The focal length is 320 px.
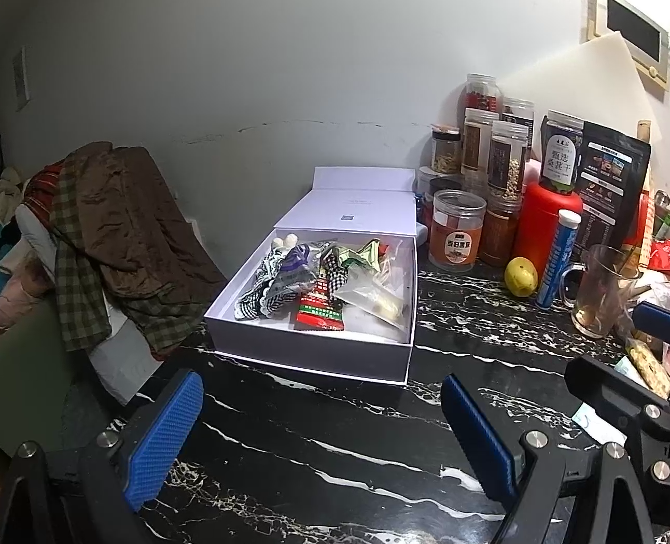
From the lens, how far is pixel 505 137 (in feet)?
1.29

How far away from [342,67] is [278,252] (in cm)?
43.9

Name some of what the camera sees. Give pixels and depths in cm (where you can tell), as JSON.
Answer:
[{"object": "glass mug", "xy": [600, 290]}, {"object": "open white box", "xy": [310, 352], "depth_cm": 31.4}, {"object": "red canister", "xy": [548, 228], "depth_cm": 38.1}, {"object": "blue tube", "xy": [556, 259], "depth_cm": 35.3}, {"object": "lemon", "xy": [521, 277], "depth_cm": 39.5}, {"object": "clear plastic bag", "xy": [375, 295]}]

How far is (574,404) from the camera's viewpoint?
0.843 feet

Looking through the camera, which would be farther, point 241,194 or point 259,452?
point 241,194

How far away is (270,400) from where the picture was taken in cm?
29.8

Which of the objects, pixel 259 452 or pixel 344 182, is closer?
pixel 259 452

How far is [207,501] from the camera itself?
0.20 metres

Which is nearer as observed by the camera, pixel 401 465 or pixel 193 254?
pixel 401 465

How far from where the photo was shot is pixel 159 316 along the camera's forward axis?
75.0 cm

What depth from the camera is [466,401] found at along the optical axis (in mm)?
90

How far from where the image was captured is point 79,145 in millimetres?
943

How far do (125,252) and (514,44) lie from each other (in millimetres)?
993

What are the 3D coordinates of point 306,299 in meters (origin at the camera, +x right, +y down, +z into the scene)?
(-0.035, 0.033, 0.386)

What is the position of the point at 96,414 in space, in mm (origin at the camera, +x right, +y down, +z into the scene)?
(-815, 487, 785)

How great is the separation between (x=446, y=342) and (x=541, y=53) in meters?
0.58

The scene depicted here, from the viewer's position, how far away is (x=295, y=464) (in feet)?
0.78

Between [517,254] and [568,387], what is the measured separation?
1.355 feet
